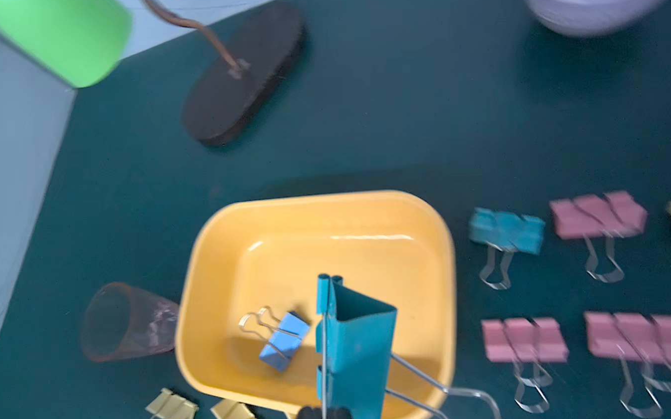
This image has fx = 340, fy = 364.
<question>So how far away from us is the teal clip at (357, 354) in this picture? A rough figure will do. Say it as you would aloud.</question>
<answer>One hundred five millimetres.</answer>
<question>Do you think the spot at (233, 388) or the pink cup at (126, 320) is closer to the camera?</question>
<answer>The spot at (233, 388).</answer>
<question>Which is the more faraway one, the spot at (568, 390) or the spot at (86, 183)?</question>
<answer>The spot at (86, 183).</answer>
<question>Estimate the camera's range to the spot at (93, 115). A rough figure will do. Say it as you would aloud.</question>
<answer>Six hundred twenty-nine millimetres.</answer>
